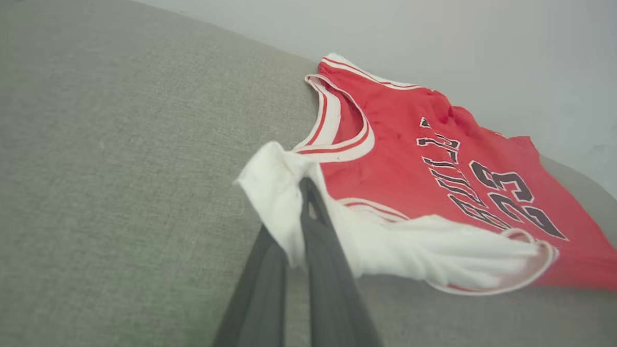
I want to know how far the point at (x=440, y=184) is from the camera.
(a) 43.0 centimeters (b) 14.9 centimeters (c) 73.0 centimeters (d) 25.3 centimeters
d
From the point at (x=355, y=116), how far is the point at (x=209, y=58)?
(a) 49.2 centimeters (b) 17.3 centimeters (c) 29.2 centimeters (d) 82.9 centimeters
b
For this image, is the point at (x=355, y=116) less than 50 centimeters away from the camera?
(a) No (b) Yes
b
